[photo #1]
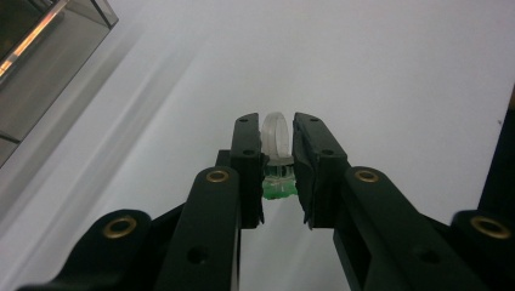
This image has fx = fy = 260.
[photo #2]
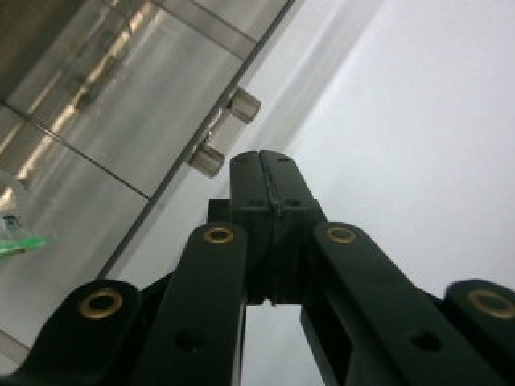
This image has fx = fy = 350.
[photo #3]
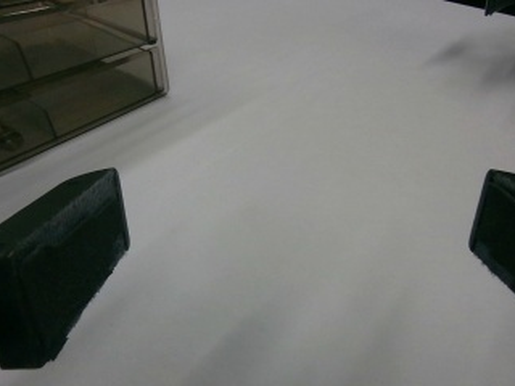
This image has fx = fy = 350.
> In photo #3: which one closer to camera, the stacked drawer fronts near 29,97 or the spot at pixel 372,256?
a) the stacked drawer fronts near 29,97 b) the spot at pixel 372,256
b
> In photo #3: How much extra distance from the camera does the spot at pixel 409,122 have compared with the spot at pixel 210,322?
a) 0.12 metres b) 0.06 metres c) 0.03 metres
a
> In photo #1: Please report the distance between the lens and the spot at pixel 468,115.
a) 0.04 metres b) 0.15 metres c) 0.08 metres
b
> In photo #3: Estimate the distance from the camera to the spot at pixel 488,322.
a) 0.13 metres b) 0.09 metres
a
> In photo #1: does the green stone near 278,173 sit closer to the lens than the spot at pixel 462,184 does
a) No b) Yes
b
